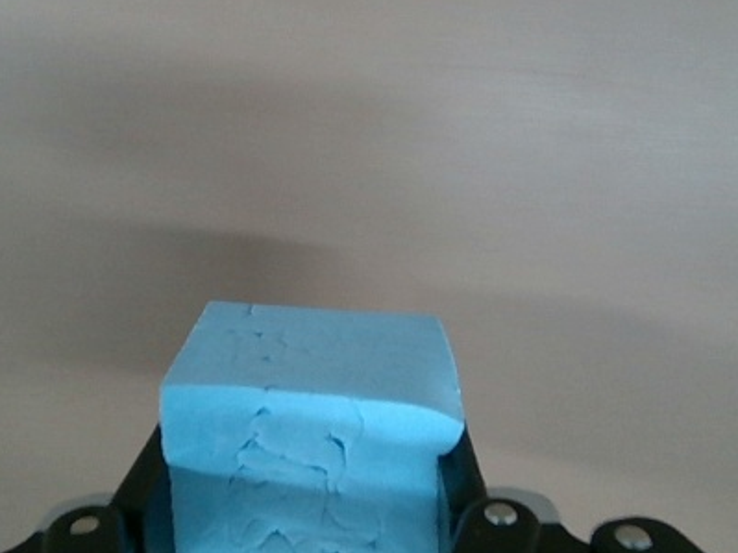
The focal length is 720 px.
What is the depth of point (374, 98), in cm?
28.9
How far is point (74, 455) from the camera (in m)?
0.307
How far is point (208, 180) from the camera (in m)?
0.294
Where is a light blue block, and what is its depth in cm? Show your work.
Position in the image: (309, 422)
Opposite edges: (171, 466), (435, 472)
Span in pixels = sqrt((435 - 171)^2 + (472 - 466)^2) = 264 px
True span: about 5.0 cm
Distance = focal length * true span / span in pixels = 720 * 5.0 / 264 = 13.6 cm
